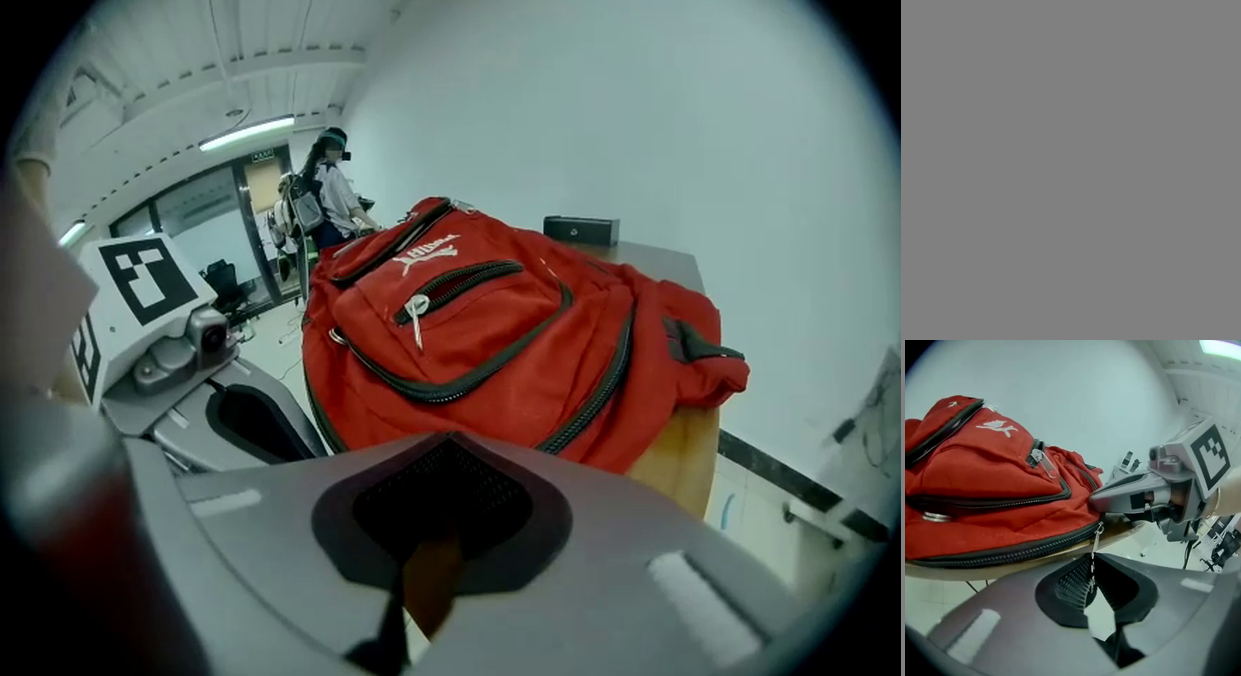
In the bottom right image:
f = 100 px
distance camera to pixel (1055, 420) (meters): 0.681
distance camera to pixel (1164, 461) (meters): 0.086
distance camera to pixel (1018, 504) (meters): 0.090
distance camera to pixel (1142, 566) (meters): 0.064
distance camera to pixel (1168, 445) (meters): 0.079
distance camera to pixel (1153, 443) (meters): 1.233
